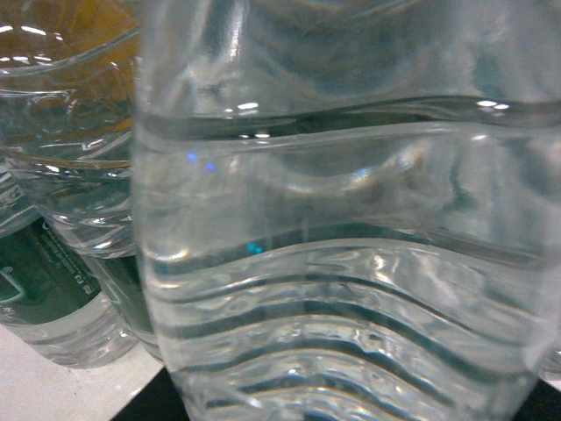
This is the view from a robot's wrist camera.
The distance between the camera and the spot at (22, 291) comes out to one hundred forty-four millimetres.
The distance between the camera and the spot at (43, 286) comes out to one hundred forty-six millimetres.
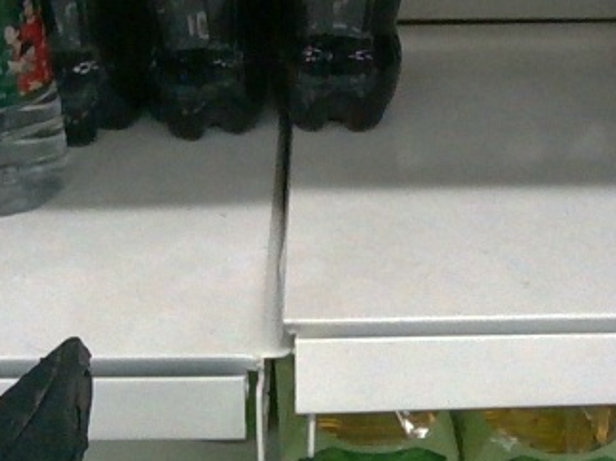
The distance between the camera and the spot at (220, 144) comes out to four hundred fifty-five millimetres.
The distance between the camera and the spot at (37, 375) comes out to ninety-two millimetres.
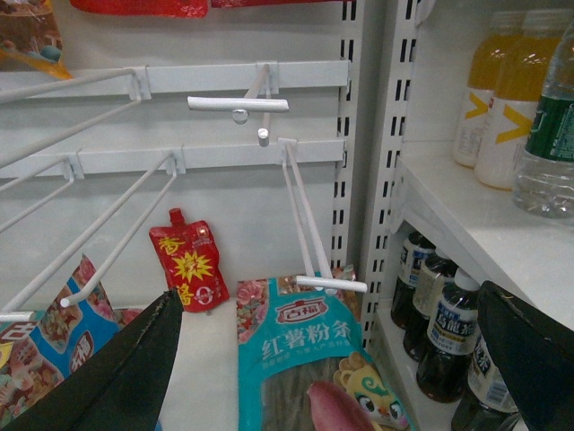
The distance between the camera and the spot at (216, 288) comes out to five hundred eighty-eight millimetres.
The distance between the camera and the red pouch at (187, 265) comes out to five hundred sixty-five millimetres.
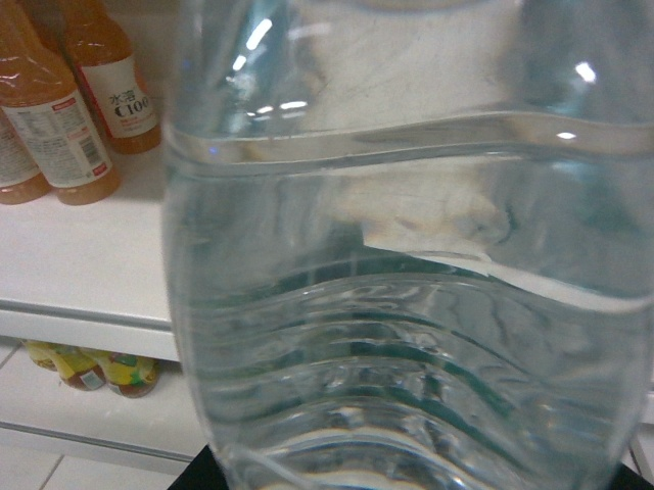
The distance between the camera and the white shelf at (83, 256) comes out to three hundred sixty-three millimetres.
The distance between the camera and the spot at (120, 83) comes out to four hundred thirty-two millimetres.
